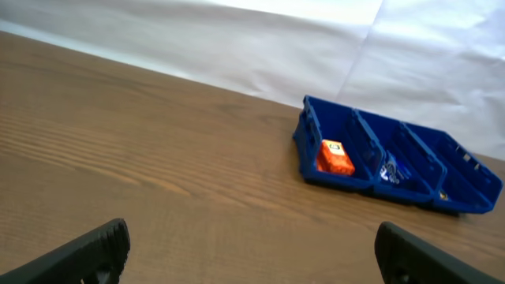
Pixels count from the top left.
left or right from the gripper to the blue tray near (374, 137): Right
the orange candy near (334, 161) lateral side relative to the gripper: Right
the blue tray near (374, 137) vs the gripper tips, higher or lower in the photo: Higher
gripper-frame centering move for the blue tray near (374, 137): 7 inches to the right, 4 inches down
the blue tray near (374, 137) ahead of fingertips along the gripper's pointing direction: 12 inches
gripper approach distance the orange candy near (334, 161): 11 inches
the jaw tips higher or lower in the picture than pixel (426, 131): Lower
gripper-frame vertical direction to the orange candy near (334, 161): Down
